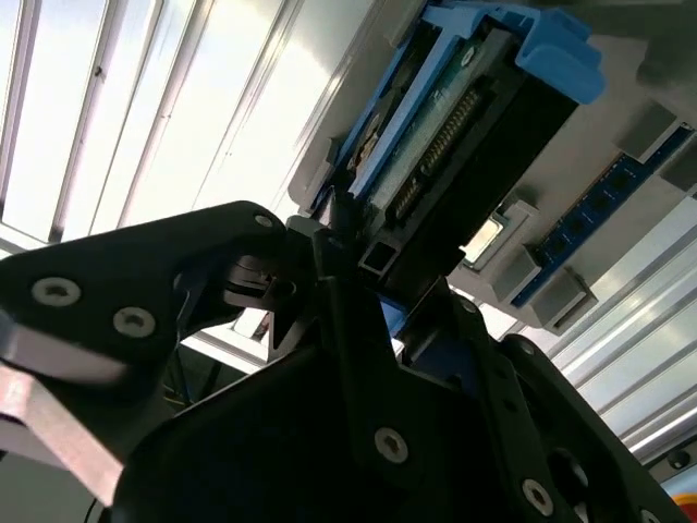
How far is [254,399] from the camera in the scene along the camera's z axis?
2.74 inches

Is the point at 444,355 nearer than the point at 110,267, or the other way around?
the point at 110,267

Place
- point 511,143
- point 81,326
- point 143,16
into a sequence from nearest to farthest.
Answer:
1. point 81,326
2. point 511,143
3. point 143,16

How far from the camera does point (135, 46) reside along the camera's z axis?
0.775ft

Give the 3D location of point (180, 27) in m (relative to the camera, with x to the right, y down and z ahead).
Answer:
(-0.089, -0.125, 0.230)

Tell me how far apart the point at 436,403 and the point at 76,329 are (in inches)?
2.51

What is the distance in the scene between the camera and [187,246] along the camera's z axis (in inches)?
3.50

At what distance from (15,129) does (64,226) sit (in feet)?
0.222

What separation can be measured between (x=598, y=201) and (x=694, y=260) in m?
0.100

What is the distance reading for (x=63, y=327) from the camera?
0.203ft

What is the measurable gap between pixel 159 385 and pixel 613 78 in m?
0.255

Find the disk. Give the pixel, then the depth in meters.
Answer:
(457, 119), 0.106 meters

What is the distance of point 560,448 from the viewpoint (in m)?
0.093

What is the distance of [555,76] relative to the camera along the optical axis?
3.54 inches

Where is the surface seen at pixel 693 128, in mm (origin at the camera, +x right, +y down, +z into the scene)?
(171, -65, 211)

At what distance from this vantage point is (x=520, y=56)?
9.1 centimetres

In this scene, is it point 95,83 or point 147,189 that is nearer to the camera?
point 95,83

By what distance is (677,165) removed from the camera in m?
0.241
